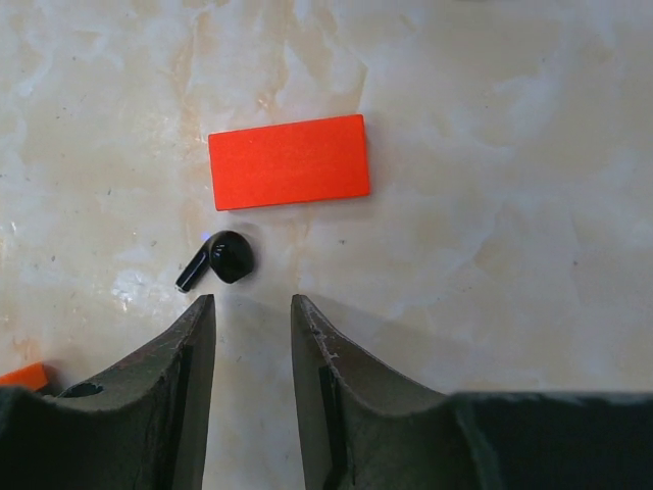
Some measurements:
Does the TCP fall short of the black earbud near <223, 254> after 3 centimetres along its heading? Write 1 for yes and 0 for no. 0
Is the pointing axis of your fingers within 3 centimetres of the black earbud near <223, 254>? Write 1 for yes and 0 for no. 1
